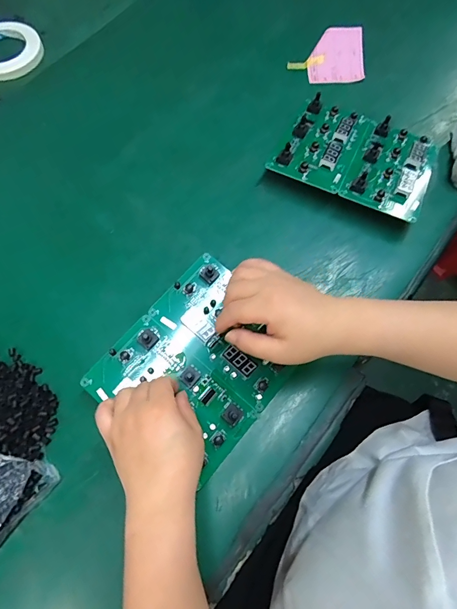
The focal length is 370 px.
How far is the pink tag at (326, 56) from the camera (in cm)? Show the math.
Opposite edges: (286, 65), (364, 65)
True span: about 12.0 cm
Apparent span = 364 - 286 = 78 px
Depth = focal length * true span / apparent span = 370 * 12.0 / 78 = 56.9 cm
